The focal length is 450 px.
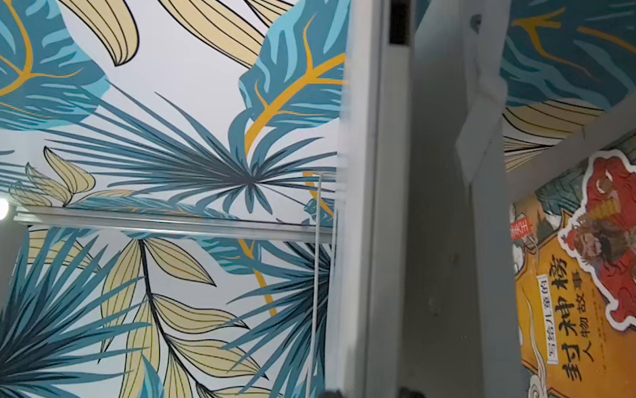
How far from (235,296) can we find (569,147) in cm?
86.4

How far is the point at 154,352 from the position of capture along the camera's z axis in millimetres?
1012

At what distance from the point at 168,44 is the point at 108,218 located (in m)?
0.739

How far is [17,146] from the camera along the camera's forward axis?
0.692 meters

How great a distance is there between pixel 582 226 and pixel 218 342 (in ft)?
2.877

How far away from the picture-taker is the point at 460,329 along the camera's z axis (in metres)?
0.139

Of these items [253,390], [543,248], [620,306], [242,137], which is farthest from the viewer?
[253,390]

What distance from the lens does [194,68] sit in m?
0.434

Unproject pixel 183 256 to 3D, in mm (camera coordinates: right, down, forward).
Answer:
(-288, 111, 1060)

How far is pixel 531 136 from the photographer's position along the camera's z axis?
487 mm

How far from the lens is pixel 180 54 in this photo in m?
0.411

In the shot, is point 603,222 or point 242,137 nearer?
point 603,222

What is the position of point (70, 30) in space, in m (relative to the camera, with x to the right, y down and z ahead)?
(-0.204, -0.133, 0.396)

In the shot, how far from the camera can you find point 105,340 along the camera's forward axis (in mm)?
1010

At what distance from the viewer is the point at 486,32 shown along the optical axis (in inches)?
5.96

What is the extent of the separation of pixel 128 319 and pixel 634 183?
0.996 metres

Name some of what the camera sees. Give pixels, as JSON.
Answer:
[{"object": "closed laptop", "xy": [388, 105]}]

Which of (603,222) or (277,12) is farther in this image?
(277,12)
